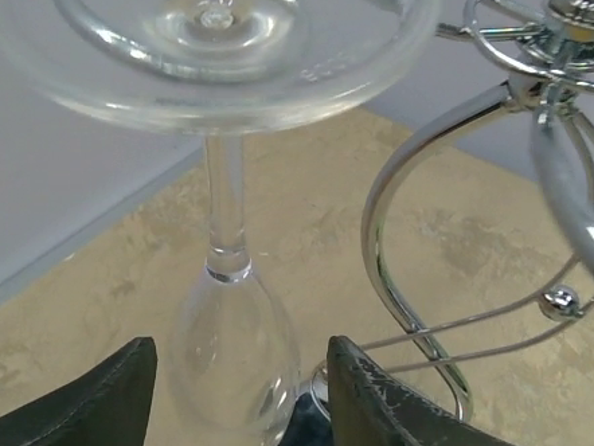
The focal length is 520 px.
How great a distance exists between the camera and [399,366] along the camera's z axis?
0.429m

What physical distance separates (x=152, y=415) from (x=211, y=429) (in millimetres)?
46

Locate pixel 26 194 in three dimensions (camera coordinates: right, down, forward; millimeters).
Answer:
(-241, -26, 455)

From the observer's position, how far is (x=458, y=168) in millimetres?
631

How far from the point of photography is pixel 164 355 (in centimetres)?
41.9

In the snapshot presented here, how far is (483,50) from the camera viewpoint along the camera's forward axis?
0.472 feet

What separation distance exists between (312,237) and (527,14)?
39.4 centimetres

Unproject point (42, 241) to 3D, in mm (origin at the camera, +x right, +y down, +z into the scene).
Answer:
(-243, 17, 486)

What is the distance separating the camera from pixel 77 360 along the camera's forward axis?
0.407 meters

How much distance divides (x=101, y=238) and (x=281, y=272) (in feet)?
0.593

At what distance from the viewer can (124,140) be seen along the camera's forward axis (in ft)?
1.738

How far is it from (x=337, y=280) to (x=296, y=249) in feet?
0.176

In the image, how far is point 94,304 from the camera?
0.449 m

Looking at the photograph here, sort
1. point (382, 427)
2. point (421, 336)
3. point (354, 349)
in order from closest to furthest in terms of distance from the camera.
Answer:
point (382, 427) < point (354, 349) < point (421, 336)

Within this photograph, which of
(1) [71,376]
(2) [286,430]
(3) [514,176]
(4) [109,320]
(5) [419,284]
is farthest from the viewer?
(3) [514,176]

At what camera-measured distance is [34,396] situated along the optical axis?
38.2 centimetres

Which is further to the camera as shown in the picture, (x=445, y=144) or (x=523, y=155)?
(x=523, y=155)

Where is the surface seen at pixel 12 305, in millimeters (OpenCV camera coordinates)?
(-249, 72, 440)

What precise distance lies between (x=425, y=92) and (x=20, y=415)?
670 mm

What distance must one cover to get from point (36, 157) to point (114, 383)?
1.331ft

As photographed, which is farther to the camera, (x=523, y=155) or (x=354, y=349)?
(x=523, y=155)

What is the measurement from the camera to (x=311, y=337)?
443 mm

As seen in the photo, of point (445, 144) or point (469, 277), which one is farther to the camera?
point (469, 277)
